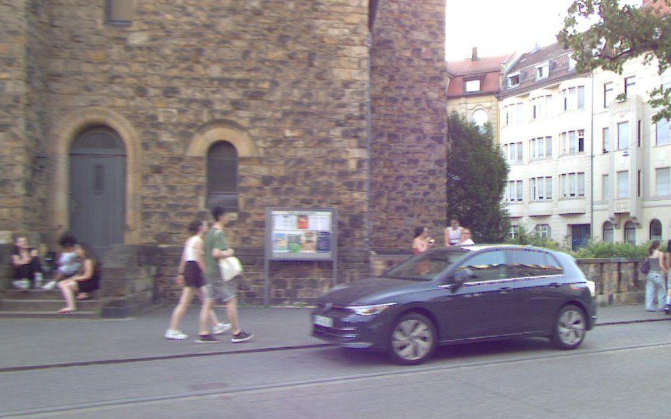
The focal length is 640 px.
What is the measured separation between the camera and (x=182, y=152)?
538 inches

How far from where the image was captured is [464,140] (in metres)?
21.4

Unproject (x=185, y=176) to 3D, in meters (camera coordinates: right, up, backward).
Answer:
(-3.12, 0.65, -13.70)

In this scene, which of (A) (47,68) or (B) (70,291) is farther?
(A) (47,68)

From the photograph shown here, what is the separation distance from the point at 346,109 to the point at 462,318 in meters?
6.97

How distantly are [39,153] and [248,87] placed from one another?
4.32m

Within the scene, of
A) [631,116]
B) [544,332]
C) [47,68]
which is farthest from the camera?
[631,116]

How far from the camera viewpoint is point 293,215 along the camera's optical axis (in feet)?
43.8

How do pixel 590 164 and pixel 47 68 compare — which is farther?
pixel 590 164

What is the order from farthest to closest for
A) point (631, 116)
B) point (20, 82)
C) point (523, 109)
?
point (523, 109) → point (631, 116) → point (20, 82)

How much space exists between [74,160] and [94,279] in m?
3.49

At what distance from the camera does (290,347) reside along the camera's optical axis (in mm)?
8587

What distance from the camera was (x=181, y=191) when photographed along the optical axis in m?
13.6

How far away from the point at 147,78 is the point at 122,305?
4.83 metres

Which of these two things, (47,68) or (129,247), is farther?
(47,68)

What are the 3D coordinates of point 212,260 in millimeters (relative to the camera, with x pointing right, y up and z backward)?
(-1671, -686, -8909)

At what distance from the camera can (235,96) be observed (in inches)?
540

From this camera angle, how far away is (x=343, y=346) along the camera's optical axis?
28.1 feet

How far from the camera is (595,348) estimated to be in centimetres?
855

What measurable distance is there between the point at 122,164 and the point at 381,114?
674 centimetres

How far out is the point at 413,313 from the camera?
7755mm

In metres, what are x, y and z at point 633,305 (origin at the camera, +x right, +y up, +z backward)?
(6.50, -2.02, -13.36)

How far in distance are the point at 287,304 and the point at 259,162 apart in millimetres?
2993
